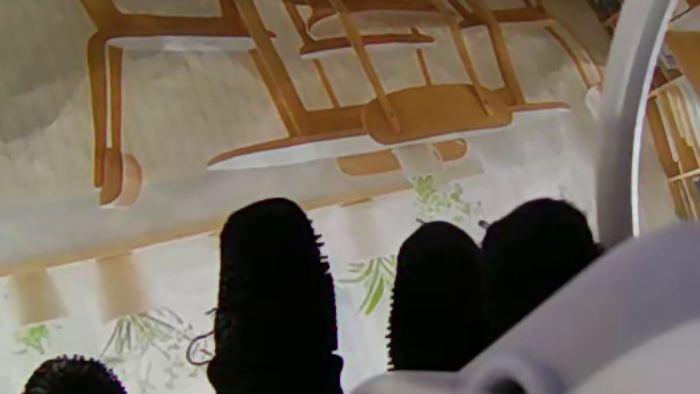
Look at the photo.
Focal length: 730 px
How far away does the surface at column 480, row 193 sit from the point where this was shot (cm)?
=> ~73.4 cm
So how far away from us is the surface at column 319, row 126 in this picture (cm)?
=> ~70.2 cm
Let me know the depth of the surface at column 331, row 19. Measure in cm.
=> ~76.5 cm
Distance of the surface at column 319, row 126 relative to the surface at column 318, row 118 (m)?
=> ~0.008 m
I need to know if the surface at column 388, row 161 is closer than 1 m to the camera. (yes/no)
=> yes
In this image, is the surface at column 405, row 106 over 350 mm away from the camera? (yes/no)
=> yes
